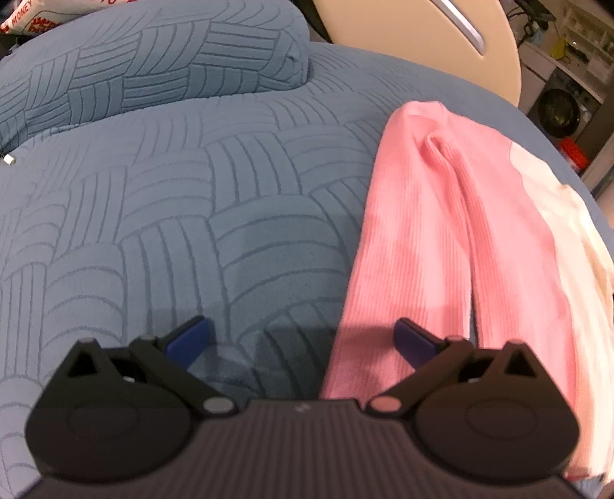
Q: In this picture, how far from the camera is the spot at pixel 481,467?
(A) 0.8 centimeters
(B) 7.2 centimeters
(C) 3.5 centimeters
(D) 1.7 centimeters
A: C
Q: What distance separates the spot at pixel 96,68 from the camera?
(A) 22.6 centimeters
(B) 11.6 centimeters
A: A
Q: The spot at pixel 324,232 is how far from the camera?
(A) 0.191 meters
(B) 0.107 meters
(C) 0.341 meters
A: A
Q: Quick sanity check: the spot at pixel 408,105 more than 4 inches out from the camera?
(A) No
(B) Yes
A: B
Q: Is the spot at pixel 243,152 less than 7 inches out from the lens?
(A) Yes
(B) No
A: B
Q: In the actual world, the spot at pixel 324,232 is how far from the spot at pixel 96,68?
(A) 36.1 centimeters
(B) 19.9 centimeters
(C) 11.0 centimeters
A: A
